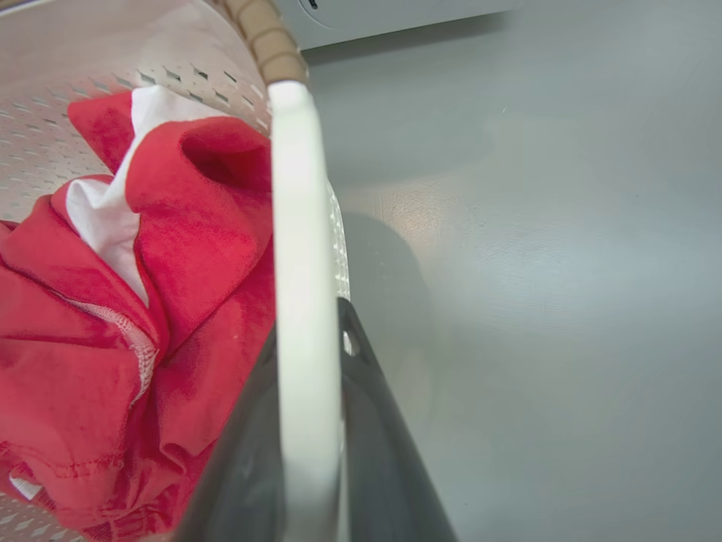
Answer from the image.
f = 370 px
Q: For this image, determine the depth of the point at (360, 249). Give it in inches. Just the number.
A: 9
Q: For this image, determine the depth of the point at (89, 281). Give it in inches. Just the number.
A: 6
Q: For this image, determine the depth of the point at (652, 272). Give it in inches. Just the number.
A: 8
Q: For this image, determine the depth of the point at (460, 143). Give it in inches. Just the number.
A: 9
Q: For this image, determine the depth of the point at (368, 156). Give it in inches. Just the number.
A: 10
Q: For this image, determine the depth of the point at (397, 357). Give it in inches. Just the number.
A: 9
